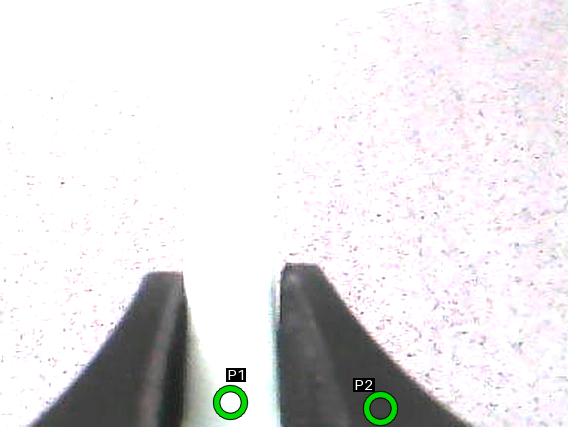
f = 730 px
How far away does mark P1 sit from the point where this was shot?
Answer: About 0.10 metres
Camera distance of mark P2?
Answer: About 0.08 metres
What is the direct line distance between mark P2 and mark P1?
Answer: About 0.03 metres
